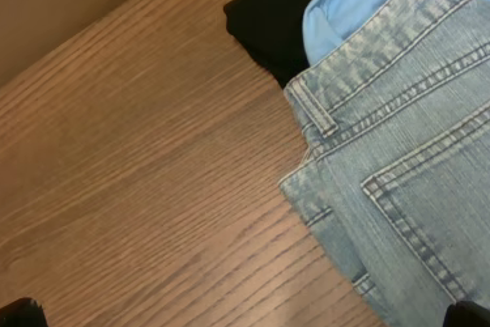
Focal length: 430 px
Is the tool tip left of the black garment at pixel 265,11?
Yes
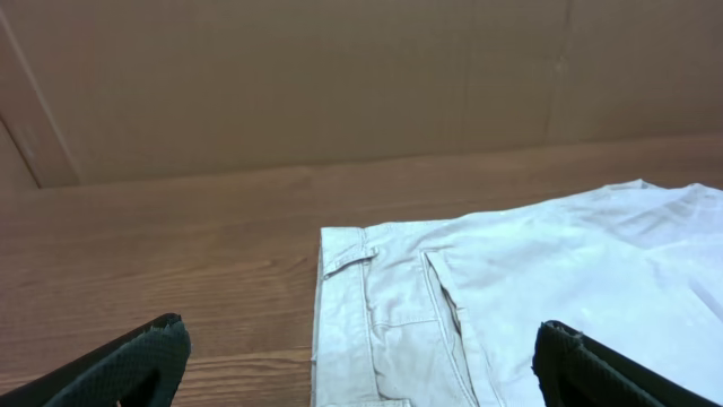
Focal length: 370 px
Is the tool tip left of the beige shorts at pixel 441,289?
Yes
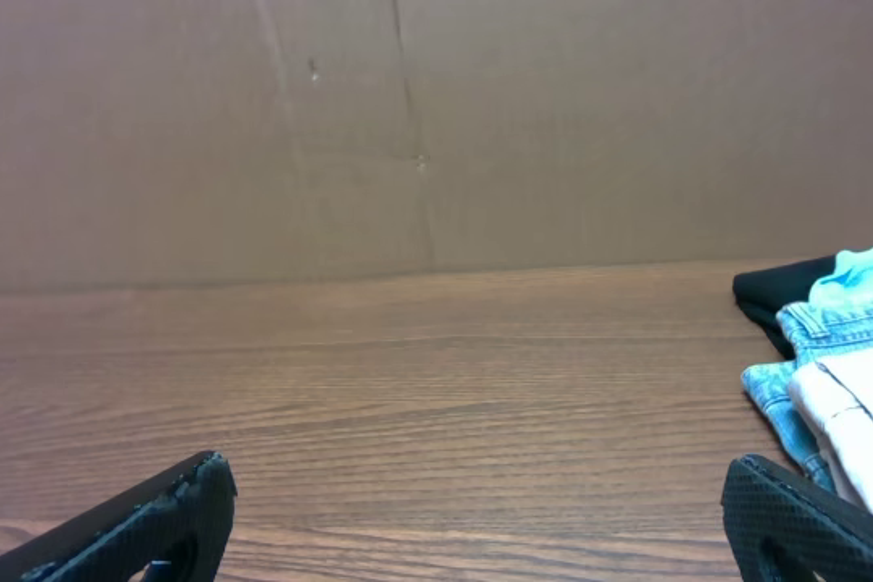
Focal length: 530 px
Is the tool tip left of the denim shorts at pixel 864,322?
Yes
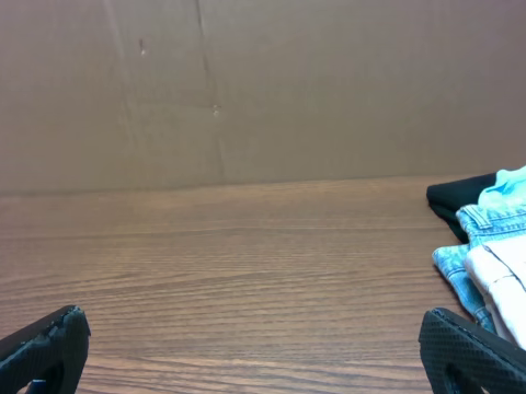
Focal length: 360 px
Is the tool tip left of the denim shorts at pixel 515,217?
Yes
